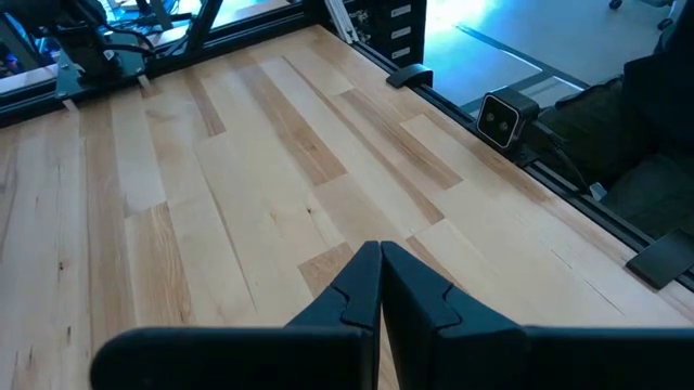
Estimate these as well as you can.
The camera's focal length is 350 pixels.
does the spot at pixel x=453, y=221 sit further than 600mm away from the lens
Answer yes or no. No.
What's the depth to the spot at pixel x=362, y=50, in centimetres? 55.9cm.
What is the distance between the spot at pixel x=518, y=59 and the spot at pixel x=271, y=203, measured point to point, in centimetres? 229.6cm.
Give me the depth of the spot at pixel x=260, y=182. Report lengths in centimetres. 37.9cm.
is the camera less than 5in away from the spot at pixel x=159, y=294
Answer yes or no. No.
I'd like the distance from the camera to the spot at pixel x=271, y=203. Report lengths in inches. 14.1in.
